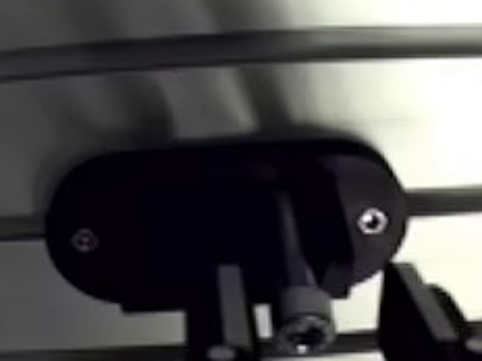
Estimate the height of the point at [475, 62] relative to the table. 0.0 inches
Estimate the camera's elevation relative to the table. 8.2 inches
